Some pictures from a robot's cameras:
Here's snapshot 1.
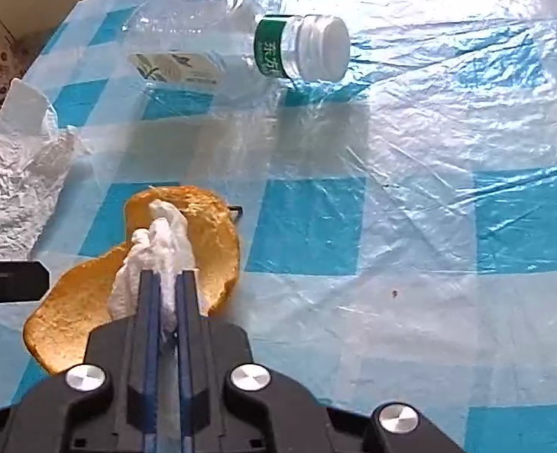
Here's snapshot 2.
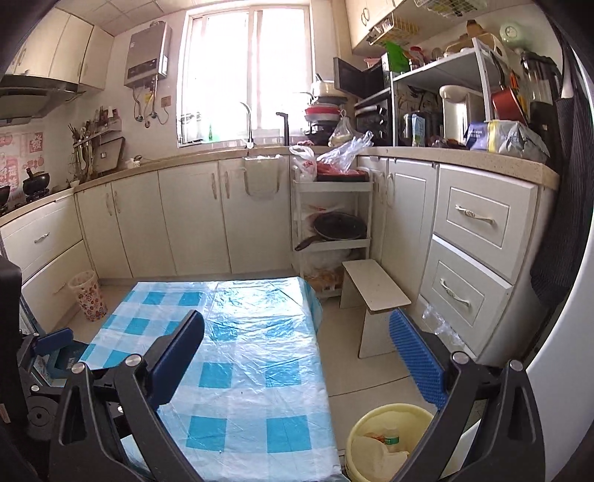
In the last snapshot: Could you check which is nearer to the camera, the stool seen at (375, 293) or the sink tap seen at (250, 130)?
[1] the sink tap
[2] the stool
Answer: 2
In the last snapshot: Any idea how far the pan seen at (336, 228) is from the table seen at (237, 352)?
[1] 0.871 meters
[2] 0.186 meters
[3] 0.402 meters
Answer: 1
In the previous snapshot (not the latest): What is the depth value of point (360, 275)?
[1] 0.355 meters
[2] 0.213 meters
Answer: 2
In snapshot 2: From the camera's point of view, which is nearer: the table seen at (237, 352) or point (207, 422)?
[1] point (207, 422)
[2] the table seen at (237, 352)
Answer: 1
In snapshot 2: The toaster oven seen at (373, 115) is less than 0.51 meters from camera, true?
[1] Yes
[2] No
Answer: 2
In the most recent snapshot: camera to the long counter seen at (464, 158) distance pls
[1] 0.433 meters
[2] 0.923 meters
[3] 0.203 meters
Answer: 1
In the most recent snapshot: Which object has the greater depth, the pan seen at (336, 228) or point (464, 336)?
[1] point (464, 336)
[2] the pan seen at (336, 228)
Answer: 2
